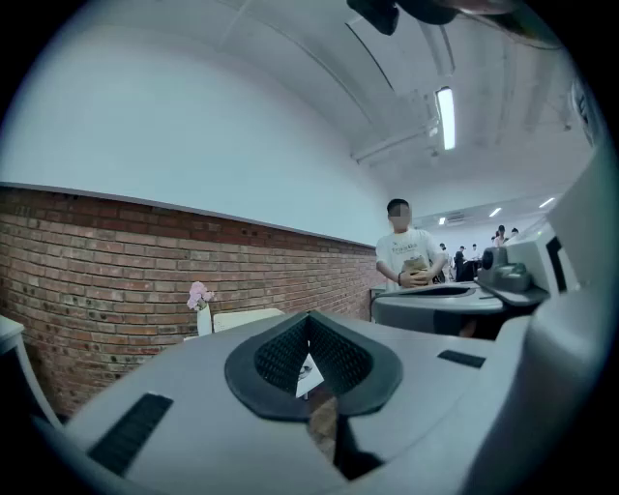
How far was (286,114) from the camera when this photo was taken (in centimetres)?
107.1

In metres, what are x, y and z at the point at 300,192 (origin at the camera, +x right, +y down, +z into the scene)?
(-0.045, -0.396, 1.103)

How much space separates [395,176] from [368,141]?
1422 mm

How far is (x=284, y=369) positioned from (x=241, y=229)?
92.8cm

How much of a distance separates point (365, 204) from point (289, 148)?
4.489ft

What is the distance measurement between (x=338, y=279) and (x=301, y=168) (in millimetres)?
1177

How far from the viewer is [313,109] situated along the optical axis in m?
1.436

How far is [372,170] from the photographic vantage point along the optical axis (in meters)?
2.594

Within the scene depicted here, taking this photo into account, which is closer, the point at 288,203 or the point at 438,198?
the point at 288,203

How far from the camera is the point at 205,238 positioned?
73.6 centimetres

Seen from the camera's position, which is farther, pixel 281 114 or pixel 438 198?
pixel 438 198

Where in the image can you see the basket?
[244,318]

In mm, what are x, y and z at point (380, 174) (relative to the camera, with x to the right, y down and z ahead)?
(1665, -1543, 2878)

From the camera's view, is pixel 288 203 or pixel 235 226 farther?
pixel 288 203

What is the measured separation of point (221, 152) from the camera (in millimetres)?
680

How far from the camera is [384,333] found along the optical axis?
71 mm

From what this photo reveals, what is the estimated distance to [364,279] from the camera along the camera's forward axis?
1992mm

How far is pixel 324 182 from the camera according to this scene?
53.32 inches
